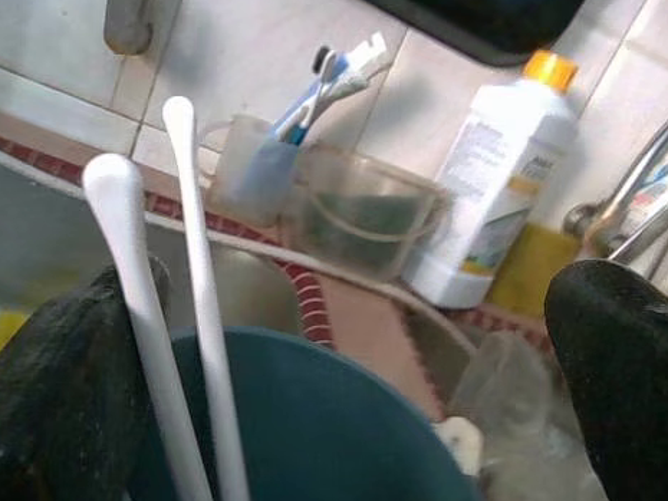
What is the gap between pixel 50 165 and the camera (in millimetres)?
445

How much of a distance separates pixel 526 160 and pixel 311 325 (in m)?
0.229

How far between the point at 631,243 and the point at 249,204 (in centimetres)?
35.4

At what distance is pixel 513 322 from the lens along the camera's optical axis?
1.908ft

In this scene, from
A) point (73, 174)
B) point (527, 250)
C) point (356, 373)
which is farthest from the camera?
point (527, 250)

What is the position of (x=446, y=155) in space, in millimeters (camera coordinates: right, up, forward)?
(110, 93, 573)

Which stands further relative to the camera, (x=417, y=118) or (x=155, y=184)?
(x=417, y=118)

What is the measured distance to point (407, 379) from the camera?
1.234ft

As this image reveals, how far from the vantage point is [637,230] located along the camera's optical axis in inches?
21.60

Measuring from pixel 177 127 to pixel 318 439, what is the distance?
96mm

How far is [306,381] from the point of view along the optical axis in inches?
6.24

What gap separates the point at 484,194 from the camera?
0.491 metres

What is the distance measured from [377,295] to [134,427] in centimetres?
41.0

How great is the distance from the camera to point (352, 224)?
45.9cm

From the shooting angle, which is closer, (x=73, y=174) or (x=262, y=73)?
(x=73, y=174)

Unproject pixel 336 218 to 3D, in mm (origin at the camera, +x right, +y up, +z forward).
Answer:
(2, 25, 457)

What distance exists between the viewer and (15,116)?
50.0 cm

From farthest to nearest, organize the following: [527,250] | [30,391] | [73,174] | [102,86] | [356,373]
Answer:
[527,250], [102,86], [73,174], [356,373], [30,391]

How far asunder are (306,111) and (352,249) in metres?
0.117

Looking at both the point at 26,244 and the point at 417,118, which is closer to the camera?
the point at 26,244

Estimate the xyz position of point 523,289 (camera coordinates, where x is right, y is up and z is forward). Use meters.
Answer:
(0.194, -0.040, 0.603)

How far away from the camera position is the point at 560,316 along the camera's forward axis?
0.319 feet

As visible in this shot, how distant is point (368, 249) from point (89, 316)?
1.307 ft
